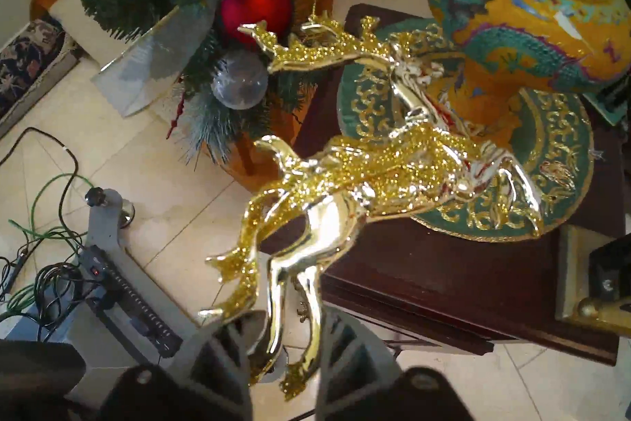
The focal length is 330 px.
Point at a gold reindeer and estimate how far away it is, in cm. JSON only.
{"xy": [427, 163], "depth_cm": 11.5}
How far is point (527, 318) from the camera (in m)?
0.25
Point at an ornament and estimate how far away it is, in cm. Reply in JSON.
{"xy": [241, 76], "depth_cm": 42.4}
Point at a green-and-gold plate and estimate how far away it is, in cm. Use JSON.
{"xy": [552, 140], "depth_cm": 28.8}
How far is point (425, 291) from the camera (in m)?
0.26
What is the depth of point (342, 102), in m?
0.31
